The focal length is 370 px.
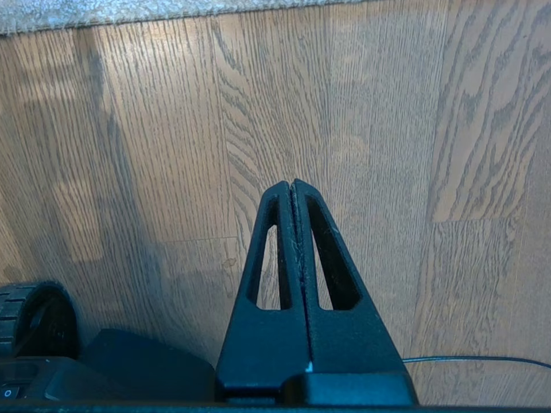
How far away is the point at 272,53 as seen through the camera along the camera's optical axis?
16.02 inches

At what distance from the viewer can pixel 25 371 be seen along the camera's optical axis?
34.8 cm

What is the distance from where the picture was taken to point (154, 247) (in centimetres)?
50.1

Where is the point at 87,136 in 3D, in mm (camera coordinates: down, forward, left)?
(-85, 438, 228)

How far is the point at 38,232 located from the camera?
0.488 m

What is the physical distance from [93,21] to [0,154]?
0.206 meters

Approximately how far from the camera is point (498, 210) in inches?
19.27

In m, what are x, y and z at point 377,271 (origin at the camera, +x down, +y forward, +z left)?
(0.090, 0.519, -0.141)

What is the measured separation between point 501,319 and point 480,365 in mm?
92

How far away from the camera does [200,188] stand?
469 millimetres

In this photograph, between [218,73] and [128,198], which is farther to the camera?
[128,198]

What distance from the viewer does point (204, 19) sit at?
15.39 inches

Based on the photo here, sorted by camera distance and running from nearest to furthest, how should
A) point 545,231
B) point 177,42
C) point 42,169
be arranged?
1. point 177,42
2. point 42,169
3. point 545,231

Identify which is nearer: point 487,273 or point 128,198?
point 128,198

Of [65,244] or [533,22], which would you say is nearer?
[533,22]

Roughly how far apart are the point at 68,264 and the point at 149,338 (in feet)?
0.539

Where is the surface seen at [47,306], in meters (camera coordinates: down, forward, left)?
(0.130, 0.465, 0.296)

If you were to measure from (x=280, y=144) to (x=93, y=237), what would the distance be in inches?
11.12

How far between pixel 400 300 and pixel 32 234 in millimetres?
522

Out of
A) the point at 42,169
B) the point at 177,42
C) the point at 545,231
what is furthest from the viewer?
the point at 545,231

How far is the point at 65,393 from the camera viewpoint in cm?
33.2

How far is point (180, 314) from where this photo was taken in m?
0.546

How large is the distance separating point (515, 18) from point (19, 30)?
0.525 meters
